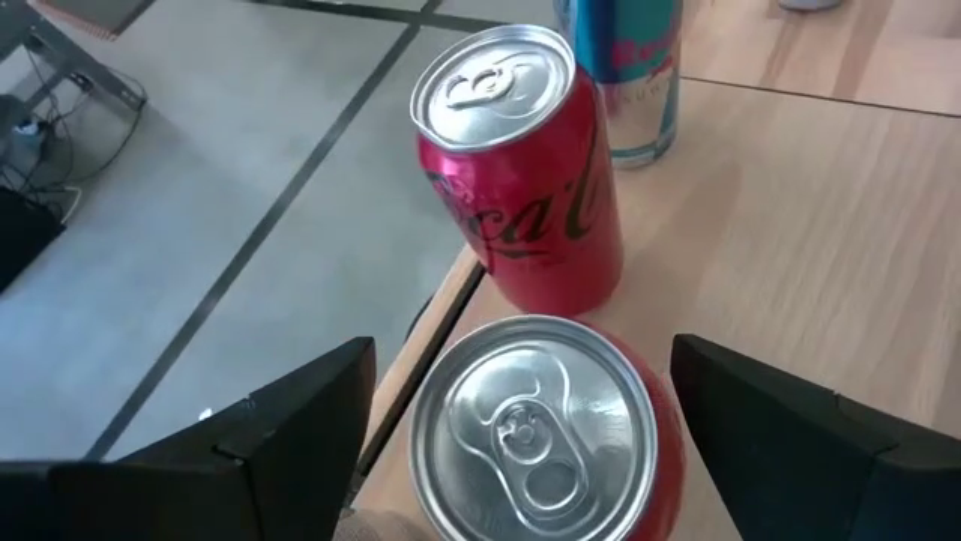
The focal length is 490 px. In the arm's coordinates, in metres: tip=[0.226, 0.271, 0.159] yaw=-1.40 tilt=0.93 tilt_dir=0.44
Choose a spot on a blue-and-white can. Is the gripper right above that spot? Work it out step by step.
Blue-and-white can: pixel (628, 75)
Where the gripper would land: (528, 360)
Error right in the picture ~ 0.039 m
Error up in the picture ~ 0.141 m
Picture right, in the arm's axes = (cos(yaw), sin(yaw)) = (cos(-1.40), sin(-1.40)) = (0.170, -0.985)
Picture up, in the arm's axes = (-sin(yaw), cos(yaw)) = (0.985, 0.170)
Move = error right * picture right + error up * picture up = 0.039 * (0.170, -0.985) + 0.141 * (0.985, 0.170) = (0.146, -0.014) m
New position = tip + move = (0.226, 0.271) + (0.146, -0.014) = (0.372, 0.257) m
Length of the move = sqrt(0.146**2 + (-0.014)**2) = 0.147 m
Lined up (within 0.02 m)? 0.147 >= 0.02, so no
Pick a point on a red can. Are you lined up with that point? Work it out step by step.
Red can: pixel (535, 450)
Where the gripper would land: (528, 360)
Error right in the picture ~ 0.005 m
Error up in the picture ~ -0.023 m
Picture right, in the arm's axes = (cos(yaw), sin(yaw)) = (cos(-1.40), sin(-1.40)) = (0.170, -0.985)
Picture up, in the arm's axes = (-sin(yaw), cos(yaw)) = (0.985, 0.170)
Move = error right * picture right + error up * picture up = 0.005 * (0.170, -0.985) + (-0.023) * (0.985, 0.170) = (-0.022, -0.009) m
New position = tip + move = (0.226, 0.271) + (-0.022, -0.009) = (0.204, 0.262) m
Length of the move = sqrt((-0.022)**2 + (-0.009)**2) = 0.024 m
Lined up (within 0.02 m)? 0.024 >= 0.02, so no
